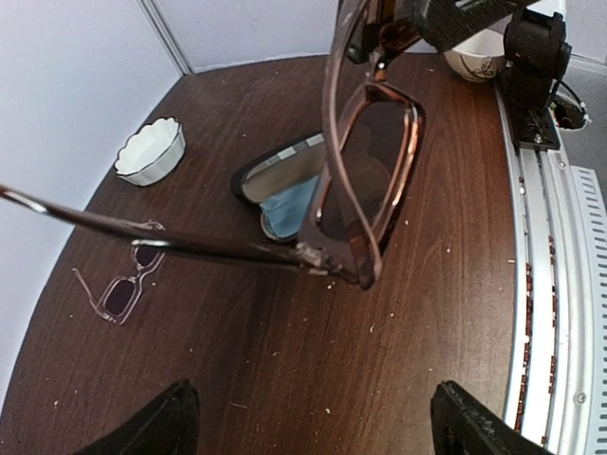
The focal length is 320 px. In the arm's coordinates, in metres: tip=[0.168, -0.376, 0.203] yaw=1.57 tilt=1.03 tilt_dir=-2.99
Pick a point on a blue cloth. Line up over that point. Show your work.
Blue cloth: pixel (285, 209)
Going straight down, the gripper lands at: (367, 416)
Error right in the image ≈ -0.074 m
Error up in the image ≈ 0.215 m
Image right, in the arm's axes = (cos(yaw), sin(yaw)) = (cos(1.57), sin(1.57)) = (0.001, 1.000)
Image up, in the arm's axes = (-sin(yaw), cos(yaw)) = (-1.000, 0.001)
Move = error right × image right + error up × image up = -0.074 × (0.001, 1.000) + 0.215 × (-1.000, 0.001) = (-0.215, -0.074) m
New position = tip + move = (0.168, -0.376) + (-0.215, -0.074) = (-0.047, -0.450) m
Distance to move = √((-0.215)² + (-0.074)²) = 0.227 m
Lined up already (within 0.02 m)? 0.227 ≥ 0.02, so no
